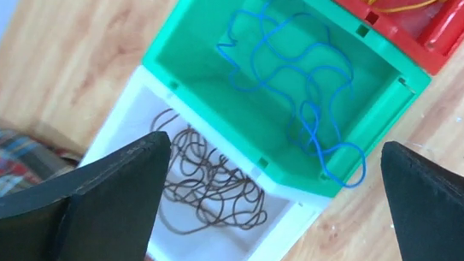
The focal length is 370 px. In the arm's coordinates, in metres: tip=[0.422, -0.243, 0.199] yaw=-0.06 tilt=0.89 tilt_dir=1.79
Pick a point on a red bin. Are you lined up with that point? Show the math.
Red bin: at (426, 30)
Spot straight below the gripper: (343, 115)
Gap right in the picture ≈ 0.064 m
Gap up in the picture ≈ 0.066 m
Picture right, in the arm's axes = (cos(yaw), sin(yaw)) = (cos(-0.06), sin(-0.06)) = (0.998, -0.060)
Picture up, in the arm's axes = (-sin(yaw), cos(yaw)) = (0.060, 0.998)
Move = gap right × picture right + gap up × picture up = 0.064 × (0.998, -0.060) + 0.066 × (0.060, 0.998) = (0.068, 0.062) m
Target = tip + move = (0.422, -0.243) + (0.068, 0.062) = (0.490, -0.181) m
Distance to move = √(0.068² + 0.062²) = 0.092 m
Lined up (within 0.02 m)? 0.092 ≥ 0.02, so no
